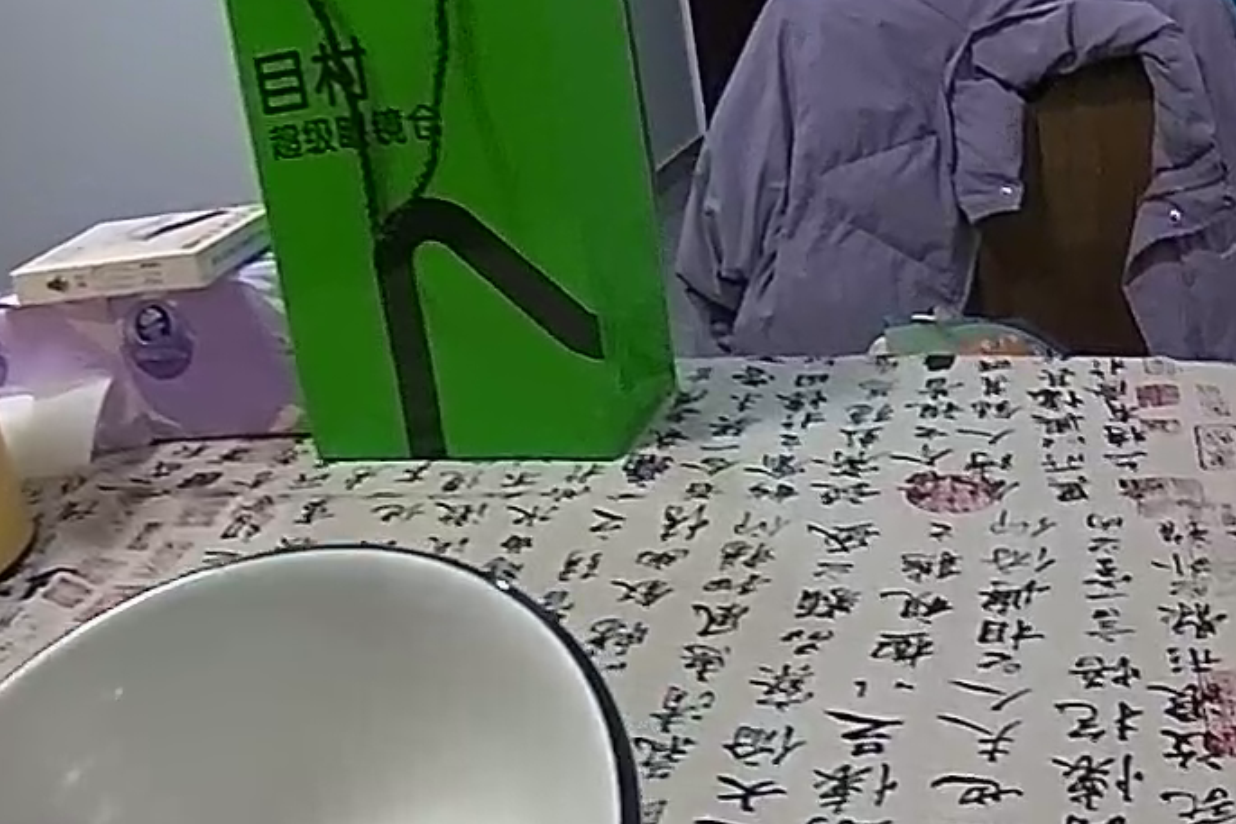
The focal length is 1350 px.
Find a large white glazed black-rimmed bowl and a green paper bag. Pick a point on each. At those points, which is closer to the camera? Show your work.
Large white glazed black-rimmed bowl: pixel (289, 740), depth ≈ 18.9 cm
Green paper bag: pixel (441, 73), depth ≈ 57.9 cm
Compare the depths: 18.9 < 57.9
Closer to the camera: large white glazed black-rimmed bowl
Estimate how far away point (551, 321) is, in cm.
62.7
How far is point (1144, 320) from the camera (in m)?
1.108
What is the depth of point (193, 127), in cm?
298.9
